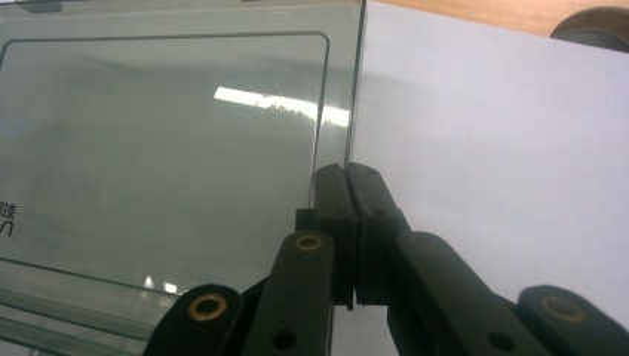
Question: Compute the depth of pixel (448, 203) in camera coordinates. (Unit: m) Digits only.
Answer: 0.14

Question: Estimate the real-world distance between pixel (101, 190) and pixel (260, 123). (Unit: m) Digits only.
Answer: 0.09

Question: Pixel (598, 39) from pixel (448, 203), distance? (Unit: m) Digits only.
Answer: 0.12

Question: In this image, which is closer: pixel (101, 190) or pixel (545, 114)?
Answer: pixel (545, 114)

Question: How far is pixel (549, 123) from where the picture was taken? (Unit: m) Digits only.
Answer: 0.13

